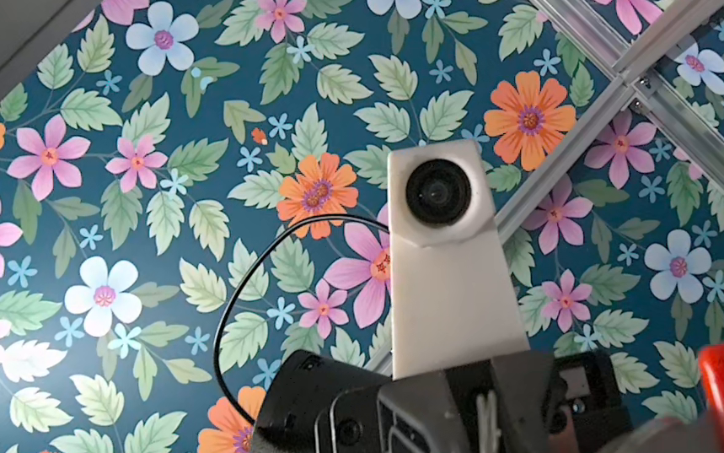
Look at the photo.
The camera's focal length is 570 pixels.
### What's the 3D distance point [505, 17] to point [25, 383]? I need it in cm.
72.7 centimeters

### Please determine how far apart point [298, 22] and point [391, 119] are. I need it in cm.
17.0 centimeters

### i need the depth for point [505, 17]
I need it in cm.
71.1 centimeters

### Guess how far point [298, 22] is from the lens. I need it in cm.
75.4 centimeters

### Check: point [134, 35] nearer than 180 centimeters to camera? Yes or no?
yes

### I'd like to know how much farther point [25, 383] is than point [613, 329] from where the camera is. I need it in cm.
10.3 centimeters

